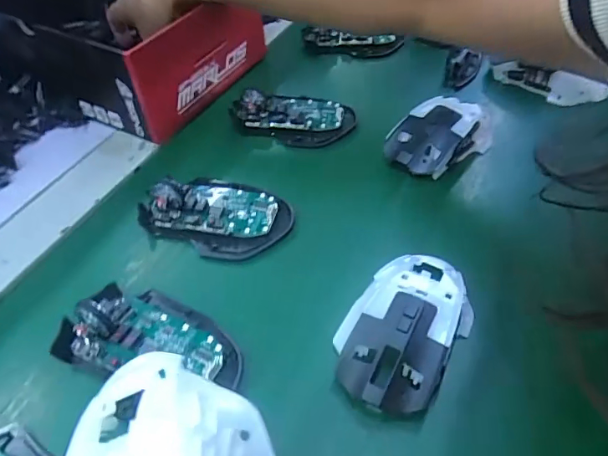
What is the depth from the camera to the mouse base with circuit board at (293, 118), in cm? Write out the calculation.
Edge pixels: (229, 110), (355, 128)
Physical size parallel to the image plane ≈ 12.0 cm
Size in pixels = √((355 − 229)² + (128 − 110)²) = 127 px
Focal length ≈ 470 px
Distance = focal length × physical size / size in pixels = 470 × 12.0 / 127 = 44.4 cm
